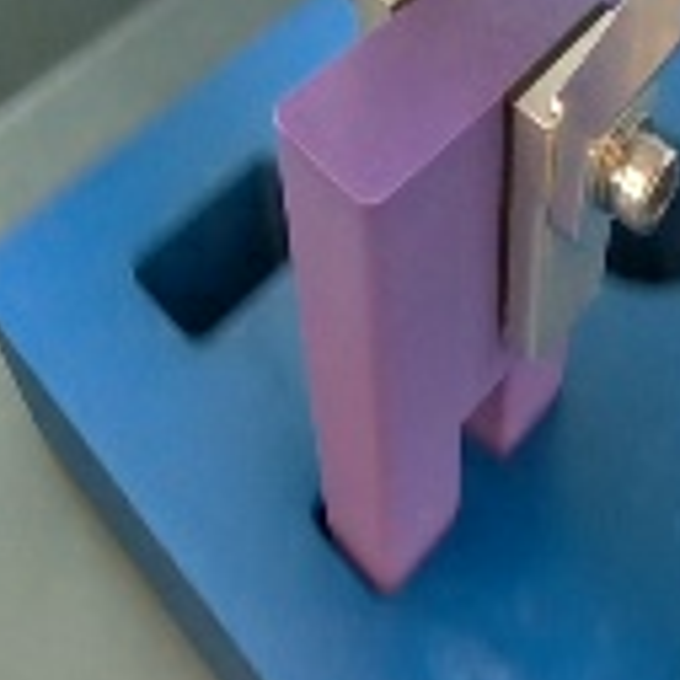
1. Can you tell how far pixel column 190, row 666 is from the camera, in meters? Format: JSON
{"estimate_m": 0.209}
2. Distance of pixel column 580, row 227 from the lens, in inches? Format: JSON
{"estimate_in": 4.9}
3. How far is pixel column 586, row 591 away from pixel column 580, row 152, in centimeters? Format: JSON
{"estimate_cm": 6.5}
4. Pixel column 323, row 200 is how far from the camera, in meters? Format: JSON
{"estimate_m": 0.121}
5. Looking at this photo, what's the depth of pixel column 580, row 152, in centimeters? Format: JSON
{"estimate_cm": 12.0}
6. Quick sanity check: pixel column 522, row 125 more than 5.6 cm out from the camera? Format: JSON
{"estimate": true}
